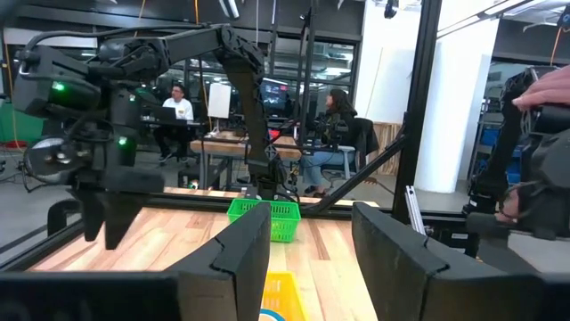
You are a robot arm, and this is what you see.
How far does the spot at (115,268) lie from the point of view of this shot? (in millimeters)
461 millimeters
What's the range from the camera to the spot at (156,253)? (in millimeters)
519 millimeters
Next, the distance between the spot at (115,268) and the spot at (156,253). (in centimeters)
7.1 centimeters
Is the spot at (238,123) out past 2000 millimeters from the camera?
yes
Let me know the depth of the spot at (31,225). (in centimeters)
240.2 centimeters
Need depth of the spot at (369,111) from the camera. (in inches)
186.5 inches
